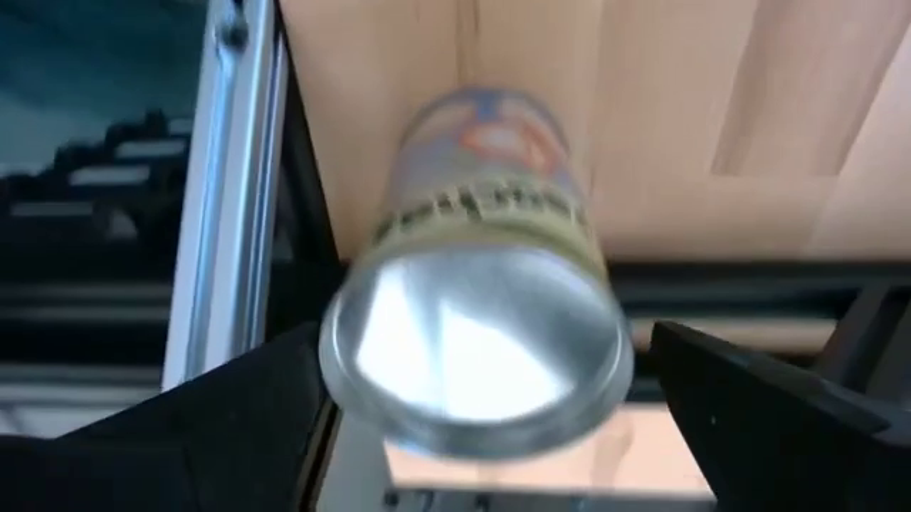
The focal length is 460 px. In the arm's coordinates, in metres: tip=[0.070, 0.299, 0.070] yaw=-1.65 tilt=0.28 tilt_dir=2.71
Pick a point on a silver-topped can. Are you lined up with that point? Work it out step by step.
Silver-topped can: at (477, 342)
Spot straight below the gripper: (499, 335)
Offset right in the image ≈ -0.005 m
Offset up in the image ≈ 0.003 m
Image right, in the arm's axes = (cos(yaw), sin(yaw)) = (cos(-1.65), sin(-1.65)) = (-0.079, -0.997)
Image up, in the arm's axes = (-sin(yaw), cos(yaw)) = (0.997, -0.079)
Move = offset right · image right + offset up · image up = -0.005 · (-0.079, -0.997) + 0.003 · (0.997, -0.079) = (0.003, 0.005) m
New position = tip + move = (0.070, 0.299) + (0.003, 0.005) = (0.073, 0.304) m
Distance to move = √(0.003² + 0.005²) = 0.006 m
Lined up (within 0.02 m)? 0.006 < 0.02, so yes
